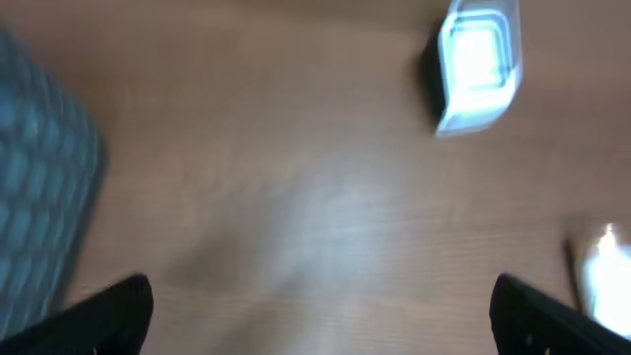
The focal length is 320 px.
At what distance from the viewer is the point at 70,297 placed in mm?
318

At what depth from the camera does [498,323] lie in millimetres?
86

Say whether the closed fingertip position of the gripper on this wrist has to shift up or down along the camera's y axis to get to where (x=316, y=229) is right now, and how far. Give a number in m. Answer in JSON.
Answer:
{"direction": "down", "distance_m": 0.023}

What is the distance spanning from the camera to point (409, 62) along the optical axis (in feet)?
1.38

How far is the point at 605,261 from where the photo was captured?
1.170 feet

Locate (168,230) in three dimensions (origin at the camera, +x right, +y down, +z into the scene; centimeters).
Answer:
(-16.0, 5.5, 34.1)

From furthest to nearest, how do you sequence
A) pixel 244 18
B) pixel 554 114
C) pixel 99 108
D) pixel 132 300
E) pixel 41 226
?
pixel 554 114 → pixel 244 18 → pixel 99 108 → pixel 41 226 → pixel 132 300

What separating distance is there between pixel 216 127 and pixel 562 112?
18.06 inches

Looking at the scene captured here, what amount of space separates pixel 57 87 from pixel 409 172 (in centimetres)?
35.3

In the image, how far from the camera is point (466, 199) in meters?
0.39

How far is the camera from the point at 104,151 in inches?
13.80

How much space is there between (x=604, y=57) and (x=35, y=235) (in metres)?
0.71

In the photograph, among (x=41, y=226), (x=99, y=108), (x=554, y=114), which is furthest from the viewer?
(x=554, y=114)

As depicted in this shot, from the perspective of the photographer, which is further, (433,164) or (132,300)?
(433,164)

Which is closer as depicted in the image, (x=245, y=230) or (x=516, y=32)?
(x=245, y=230)

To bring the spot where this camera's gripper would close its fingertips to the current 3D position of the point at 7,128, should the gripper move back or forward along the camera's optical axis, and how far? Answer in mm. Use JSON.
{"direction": "forward", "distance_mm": 112}

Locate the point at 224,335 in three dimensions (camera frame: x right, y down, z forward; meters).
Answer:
(-0.096, 0.161, 0.327)

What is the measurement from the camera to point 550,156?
16.46 inches

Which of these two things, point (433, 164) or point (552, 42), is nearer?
point (433, 164)

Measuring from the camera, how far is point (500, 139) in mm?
414

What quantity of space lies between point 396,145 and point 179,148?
0.838 feet

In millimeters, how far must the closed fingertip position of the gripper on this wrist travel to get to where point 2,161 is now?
239

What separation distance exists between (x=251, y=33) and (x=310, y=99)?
4.48 inches

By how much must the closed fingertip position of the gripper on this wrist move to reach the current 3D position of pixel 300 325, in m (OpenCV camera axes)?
(-0.017, 0.122, 0.242)

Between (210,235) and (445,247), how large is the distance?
0.27 m

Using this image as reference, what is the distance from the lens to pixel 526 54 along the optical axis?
1.465 feet

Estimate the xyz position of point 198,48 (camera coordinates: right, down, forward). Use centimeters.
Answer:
(-14.5, -15.9, 38.9)
